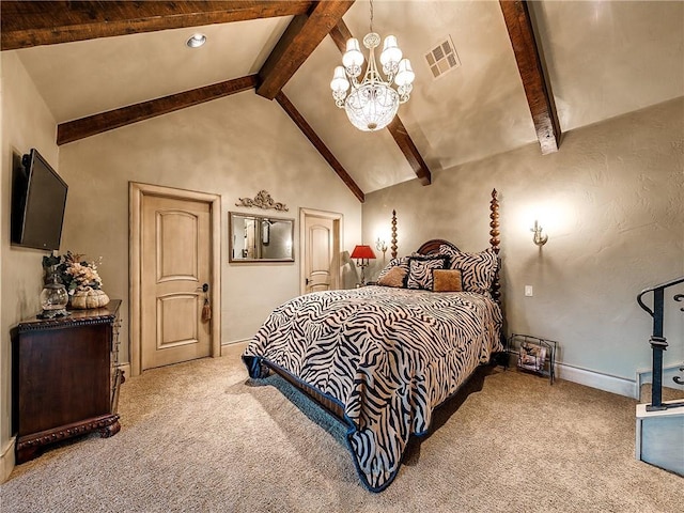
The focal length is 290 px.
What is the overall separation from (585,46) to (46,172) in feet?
14.2

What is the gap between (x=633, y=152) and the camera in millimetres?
2619

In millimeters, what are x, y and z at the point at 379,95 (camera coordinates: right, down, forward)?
(324, -1372, 2473)

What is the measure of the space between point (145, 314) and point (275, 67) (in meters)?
3.26

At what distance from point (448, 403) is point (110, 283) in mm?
3527

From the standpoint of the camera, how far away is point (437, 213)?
14.0 ft

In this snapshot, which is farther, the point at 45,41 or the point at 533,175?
the point at 533,175

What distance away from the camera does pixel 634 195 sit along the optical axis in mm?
2607

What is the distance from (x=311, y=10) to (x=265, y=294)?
131 inches

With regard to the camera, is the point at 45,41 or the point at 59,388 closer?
the point at 45,41

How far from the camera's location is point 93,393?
2006 mm

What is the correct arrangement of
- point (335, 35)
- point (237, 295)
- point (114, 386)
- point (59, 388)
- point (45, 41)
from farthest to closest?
1. point (237, 295)
2. point (335, 35)
3. point (114, 386)
4. point (59, 388)
5. point (45, 41)

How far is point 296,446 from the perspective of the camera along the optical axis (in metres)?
1.93

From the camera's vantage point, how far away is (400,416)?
67.2 inches

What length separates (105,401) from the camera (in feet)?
6.71

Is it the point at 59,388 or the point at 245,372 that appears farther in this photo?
the point at 245,372

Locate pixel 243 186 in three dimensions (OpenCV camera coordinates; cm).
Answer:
(-136, -96, 398)

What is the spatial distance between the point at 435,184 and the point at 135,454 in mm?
4328

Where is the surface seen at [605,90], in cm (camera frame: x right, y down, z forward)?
(237, -150, 261)

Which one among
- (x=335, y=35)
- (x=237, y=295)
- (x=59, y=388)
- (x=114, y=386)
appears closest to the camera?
(x=59, y=388)

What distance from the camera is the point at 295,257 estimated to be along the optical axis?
454cm

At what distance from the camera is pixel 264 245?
4.20 meters

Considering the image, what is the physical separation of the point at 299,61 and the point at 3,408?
3829 millimetres
